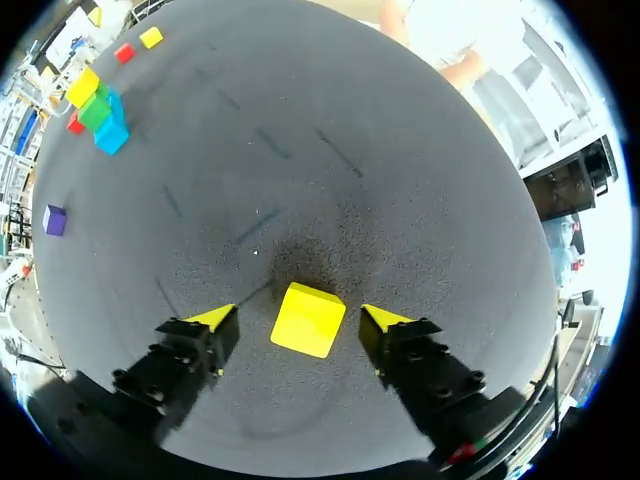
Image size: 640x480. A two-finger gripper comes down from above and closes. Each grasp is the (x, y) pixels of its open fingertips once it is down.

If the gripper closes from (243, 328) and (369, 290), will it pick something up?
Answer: Yes

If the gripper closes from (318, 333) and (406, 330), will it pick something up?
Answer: No

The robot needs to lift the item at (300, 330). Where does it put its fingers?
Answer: [[264, 299], [348, 325]]

